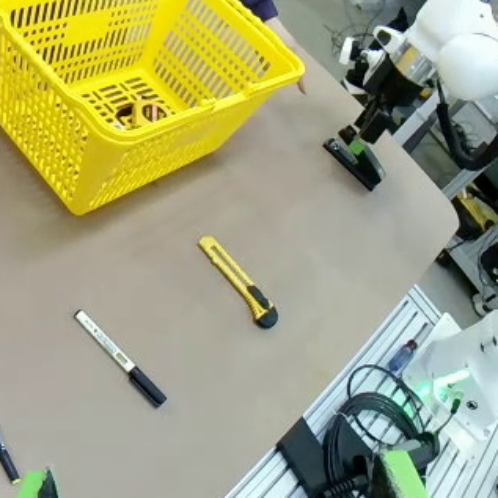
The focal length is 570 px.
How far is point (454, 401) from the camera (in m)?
0.93
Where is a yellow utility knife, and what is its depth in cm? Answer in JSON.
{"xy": [266, 316], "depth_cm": 71.3}
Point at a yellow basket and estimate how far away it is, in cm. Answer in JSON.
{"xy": [151, 40], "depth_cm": 81.2}
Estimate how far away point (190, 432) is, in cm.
61.1
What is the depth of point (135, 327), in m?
0.65
